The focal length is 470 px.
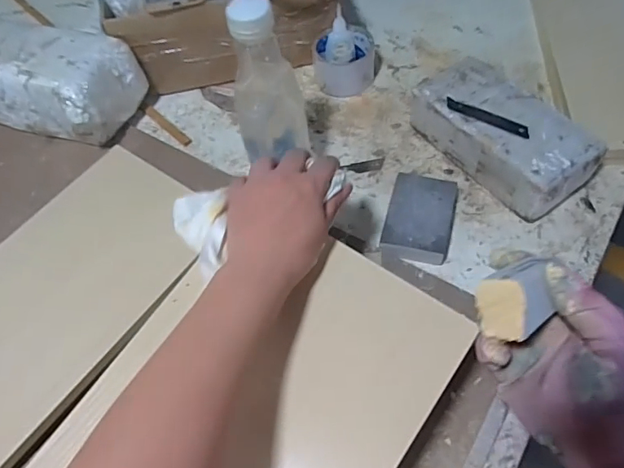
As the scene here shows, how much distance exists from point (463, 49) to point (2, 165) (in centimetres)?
68.2

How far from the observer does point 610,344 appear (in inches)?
10.58

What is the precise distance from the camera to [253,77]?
18.32 inches

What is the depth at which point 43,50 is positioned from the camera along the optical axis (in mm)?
589

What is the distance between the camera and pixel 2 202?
61.0 cm

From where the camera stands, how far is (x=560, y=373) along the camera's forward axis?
28.9 centimetres

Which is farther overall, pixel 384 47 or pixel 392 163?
pixel 384 47

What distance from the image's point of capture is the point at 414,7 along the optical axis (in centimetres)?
76.8

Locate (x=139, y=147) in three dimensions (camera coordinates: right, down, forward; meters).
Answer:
(-0.224, -0.112, 0.610)

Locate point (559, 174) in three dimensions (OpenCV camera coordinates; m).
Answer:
(0.256, -0.062, 0.487)

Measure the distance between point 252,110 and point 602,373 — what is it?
370mm

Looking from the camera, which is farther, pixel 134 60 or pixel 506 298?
pixel 134 60

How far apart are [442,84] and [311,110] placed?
184 mm

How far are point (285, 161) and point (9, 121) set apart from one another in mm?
470

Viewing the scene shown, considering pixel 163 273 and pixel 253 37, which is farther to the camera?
pixel 163 273

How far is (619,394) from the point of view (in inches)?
10.28

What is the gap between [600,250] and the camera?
1.647 feet

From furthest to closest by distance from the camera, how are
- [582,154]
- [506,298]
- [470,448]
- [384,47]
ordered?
[384,47]
[582,154]
[470,448]
[506,298]

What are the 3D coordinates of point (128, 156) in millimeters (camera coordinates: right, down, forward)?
(-225, -95, 574)

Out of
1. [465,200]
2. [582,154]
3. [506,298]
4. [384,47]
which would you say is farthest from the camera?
[384,47]

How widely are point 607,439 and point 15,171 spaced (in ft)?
2.308

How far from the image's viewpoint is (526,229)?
526mm

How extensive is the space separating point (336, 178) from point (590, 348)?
222 mm
